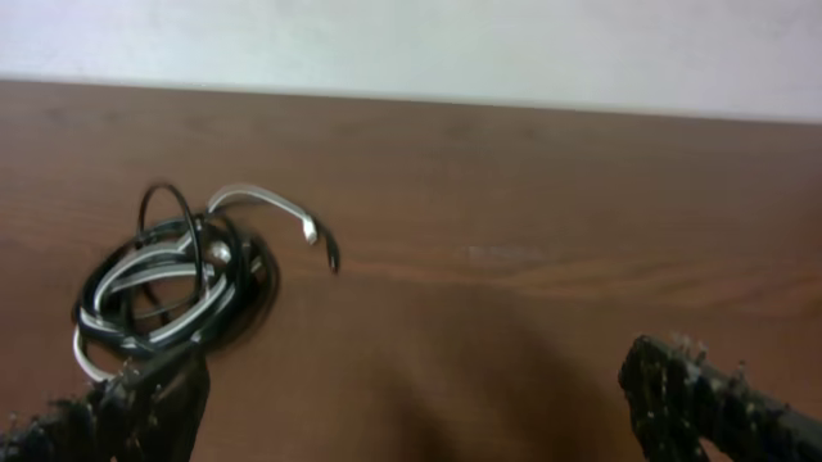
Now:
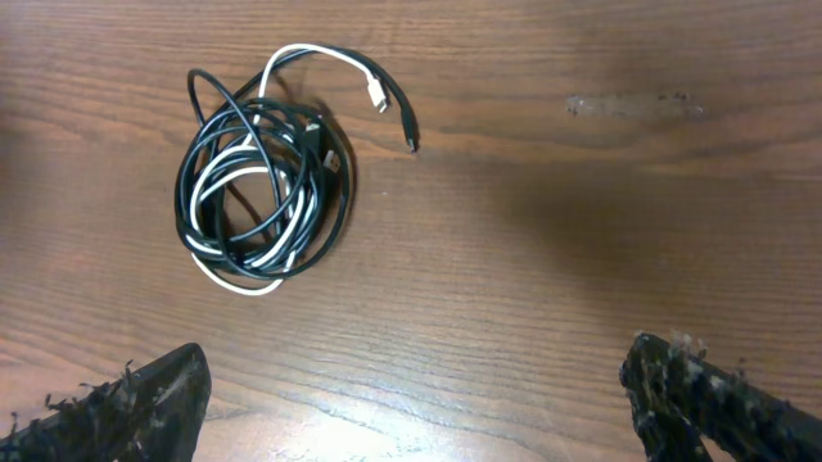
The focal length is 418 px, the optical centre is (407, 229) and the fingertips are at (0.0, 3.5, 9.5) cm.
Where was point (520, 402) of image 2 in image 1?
out of view
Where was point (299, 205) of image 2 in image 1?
[218, 289]
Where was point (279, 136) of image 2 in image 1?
[215, 247]
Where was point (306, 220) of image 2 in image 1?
[222, 305]
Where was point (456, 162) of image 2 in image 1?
[370, 281]
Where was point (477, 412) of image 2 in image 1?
out of view
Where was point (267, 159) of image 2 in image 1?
[198, 257]
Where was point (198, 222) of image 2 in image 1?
[101, 304]
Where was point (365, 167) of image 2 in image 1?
[287, 283]
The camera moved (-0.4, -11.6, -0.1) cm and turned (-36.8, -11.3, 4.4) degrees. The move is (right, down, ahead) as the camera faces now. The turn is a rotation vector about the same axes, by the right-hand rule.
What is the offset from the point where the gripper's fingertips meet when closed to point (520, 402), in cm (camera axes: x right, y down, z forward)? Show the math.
In image 1: out of view, so can't triangulate
Estimated depth ≈ 24.2 cm
Right of the camera = (x - centre x) * depth / focal length = (520 - 407) * 24.2 / 418 = 6.5 cm
Down from the camera = (y - centre y) * depth / focal length = (402 - 229) * 24.2 / 418 = 10.0 cm
From the fingertips = (right, down, depth) - fingertips = (6.5, 10.0, 24.2) - (0.0, 3.5, 9.5) = (6.5, 6.5, 14.7) cm
Between the fingers? no
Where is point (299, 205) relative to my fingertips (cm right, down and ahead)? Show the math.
In image 1: (218, 289)
Lens distortion: small
With the camera's turn undone = (218, 289) rotated by (36.8, 11.3, -4.4) degrees = (292, 19)
Disparity in y = 19 - 205 = -186 px
Pixels from centre = 19 - 229 = -210 px
Depth = (focal length * move down - pixels from centre * move ahead) / disparity = (418 * (-11.6) - (-210) * (-0.1)) / (-186) = (-4848.8 - 21) / (-186) = -4869.8 / (-186) = 26.2 cm
Right of the camera = (x - centre x) * depth / focal length = (299 - 407) * 26.2 / 418 = -6.8 cm
Down from the camera = (y - centre y) * depth / focal length = (205 - 229) * 26.2 / 418 = -1.5 cm
From the fingertips = (right, down, depth) - fingertips = (-6.8, -1.5, 26.2) - (0.0, 3.5, 9.5) = (-6.8, -5.0, 16.7) cm
Between the fingers? no
